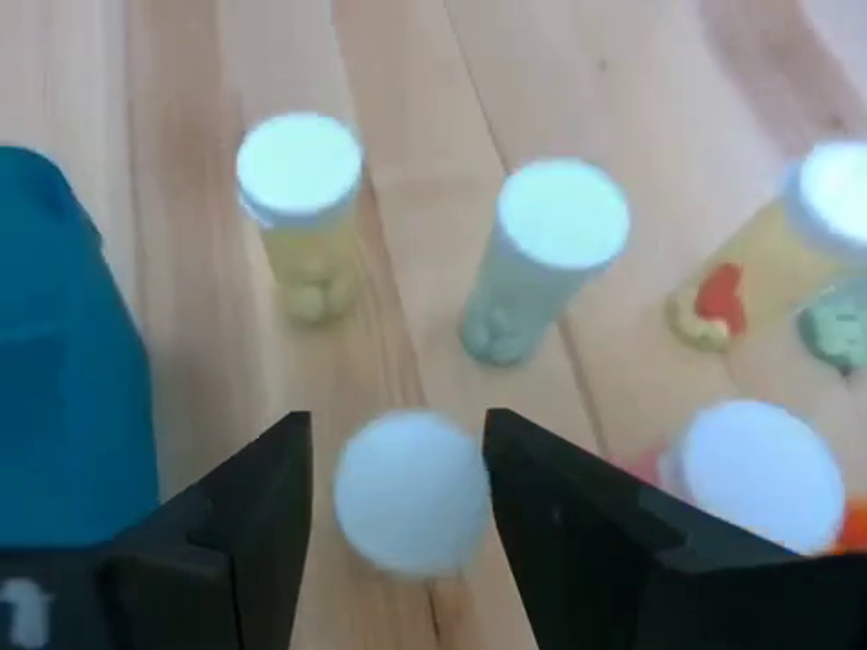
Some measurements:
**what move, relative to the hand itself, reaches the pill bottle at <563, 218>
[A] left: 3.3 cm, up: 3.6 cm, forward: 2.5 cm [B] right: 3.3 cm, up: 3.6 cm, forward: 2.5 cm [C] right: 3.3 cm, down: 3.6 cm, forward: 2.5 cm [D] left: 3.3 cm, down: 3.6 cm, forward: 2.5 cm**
B

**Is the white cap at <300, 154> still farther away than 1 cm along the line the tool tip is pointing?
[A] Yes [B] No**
A

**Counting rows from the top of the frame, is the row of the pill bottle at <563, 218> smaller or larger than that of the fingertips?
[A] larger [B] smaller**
B

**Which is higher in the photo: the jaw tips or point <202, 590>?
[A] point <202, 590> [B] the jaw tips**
B

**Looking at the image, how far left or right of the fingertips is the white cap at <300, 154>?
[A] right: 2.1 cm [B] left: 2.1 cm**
B

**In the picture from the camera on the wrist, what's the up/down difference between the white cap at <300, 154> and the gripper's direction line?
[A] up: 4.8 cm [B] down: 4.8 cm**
A

